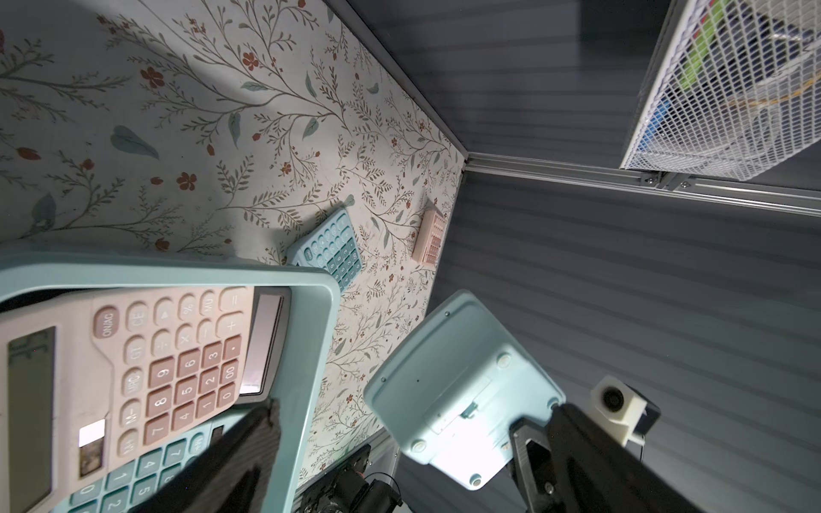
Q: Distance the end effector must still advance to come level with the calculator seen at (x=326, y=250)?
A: 30.8 centimeters
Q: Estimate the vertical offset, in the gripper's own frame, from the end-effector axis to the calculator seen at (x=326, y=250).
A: 9.1 centimeters down
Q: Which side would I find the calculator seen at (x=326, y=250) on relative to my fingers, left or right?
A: Left
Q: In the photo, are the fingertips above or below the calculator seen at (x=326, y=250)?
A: Below
